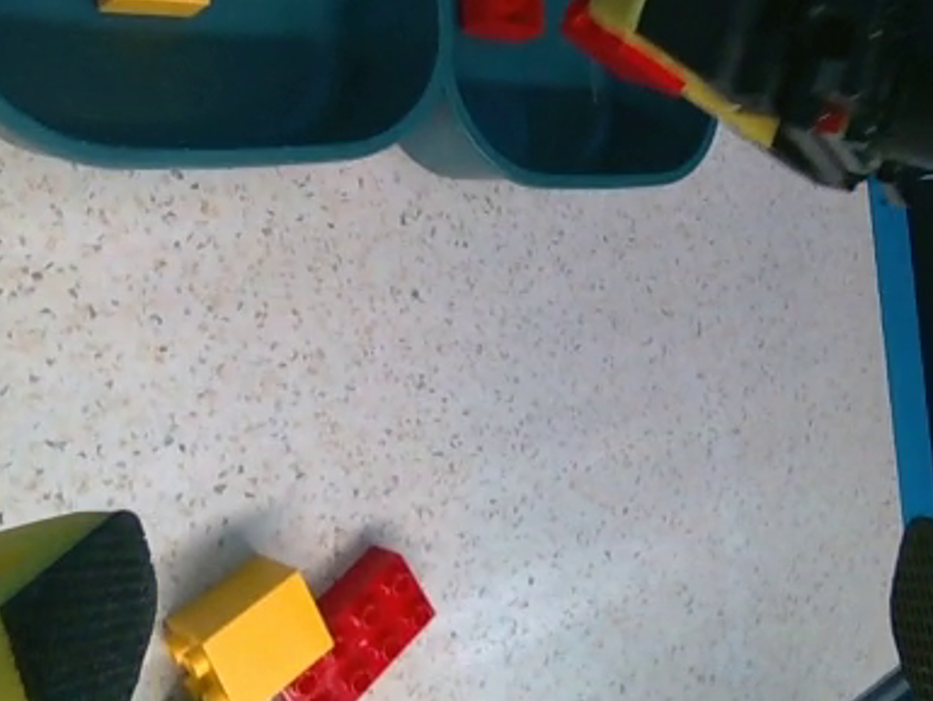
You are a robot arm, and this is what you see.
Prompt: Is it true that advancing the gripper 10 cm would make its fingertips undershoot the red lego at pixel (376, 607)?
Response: yep

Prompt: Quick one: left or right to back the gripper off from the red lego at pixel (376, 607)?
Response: right

